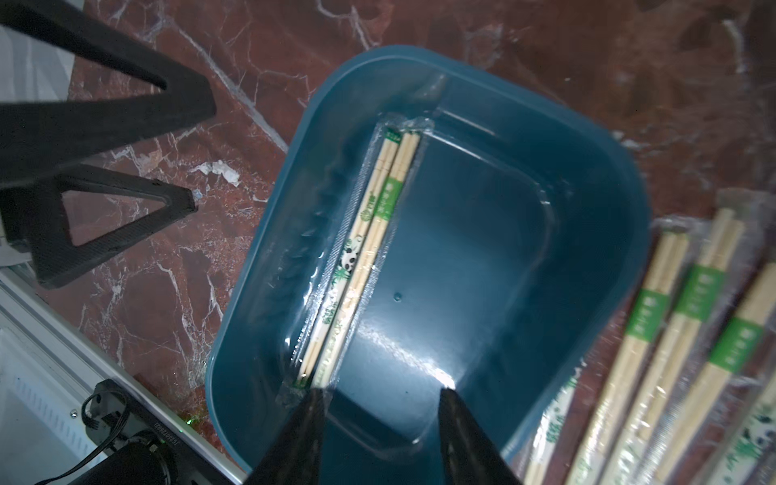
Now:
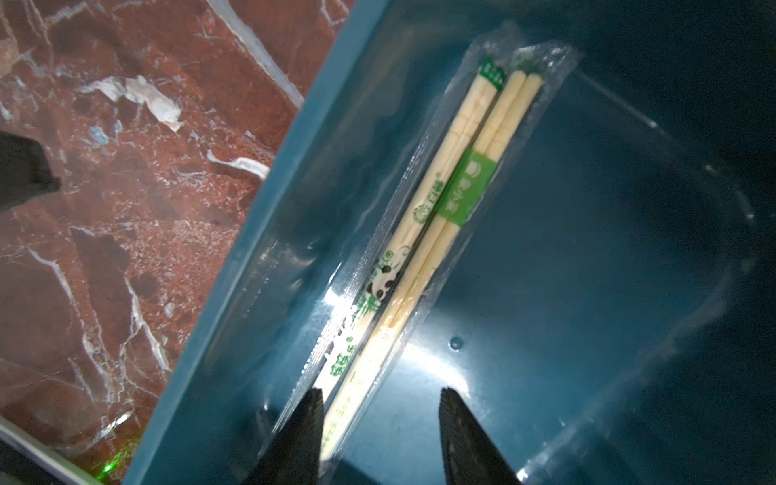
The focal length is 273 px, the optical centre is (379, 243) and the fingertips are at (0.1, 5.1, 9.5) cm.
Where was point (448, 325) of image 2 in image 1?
[391, 284]
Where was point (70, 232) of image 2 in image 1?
[179, 250]
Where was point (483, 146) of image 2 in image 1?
[394, 174]
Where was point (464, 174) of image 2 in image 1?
[385, 190]
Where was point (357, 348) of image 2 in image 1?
[338, 303]
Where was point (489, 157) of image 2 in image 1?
[398, 180]
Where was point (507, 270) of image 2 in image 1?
[421, 244]
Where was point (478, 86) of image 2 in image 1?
[386, 143]
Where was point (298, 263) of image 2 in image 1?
[297, 252]
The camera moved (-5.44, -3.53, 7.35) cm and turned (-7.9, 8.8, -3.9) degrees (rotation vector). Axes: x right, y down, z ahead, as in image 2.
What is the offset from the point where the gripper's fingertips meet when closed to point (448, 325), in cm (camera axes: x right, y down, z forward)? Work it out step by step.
Match in image 1: (391, 284)
Lens distortion: small
Without the rotation = (391, 284) rotated by (7.9, -8.8, 3.9) degrees = (347, 245)
Disparity in x = 347 - 448 = -101 px
Pixels from centre = 347 - 379 = -32 px
Depth = (focal length × move right - pixels from centre × move ahead) / disparity = (273 × (-5.44) - (-32) × 7.35) / (-101) = (-1485.12 - (-235.2)) / (-101) = -1249.92 / (-101) = 12.4 cm
Right of the camera ≈ 3.2 cm
Down from the camera ≈ 3.5 cm
From the fingertips = (right, down, depth) - fingertips = (3.2, 3.5, 12.4) - (0.1, 5.1, 9.5) = (3.1, -1.6, 2.9) cm
If I closed now, would that point be between the fingertips? no
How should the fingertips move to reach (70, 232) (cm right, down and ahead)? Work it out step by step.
Match in image 1: (179, 250)
Lens distortion: small
Without the rotation = (179, 250) rotated by (7.9, -8.8, 3.9) degrees = (104, 193)
Disparity in y = 193 - 232 = -39 px
Pixels from centre = 193 - 243 = -50 px
Depth = (focal length × move down - pixels from centre × move ahead) / disparity = (273 × (-3.53) - (-50) × 7.35) / (-39) = (-963.69 - (-367.5)) / (-39) = -596.19 / (-39) = 15.3 cm
Right of the camera = (x - centre x) × depth / focal length = (70 - 379) × 15.3 / 273 = -17.3 cm
Down from the camera = (y - centre y) × depth / focal length = (232 - 243) × 15.3 / 273 = -0.6 cm
From the fingertips = (right, down, depth) - fingertips = (-17.3, -0.6, 15.3) - (0.1, 5.1, 9.5) = (-17.4, -5.7, 5.8) cm
If I closed now, would that point be between the fingertips? no
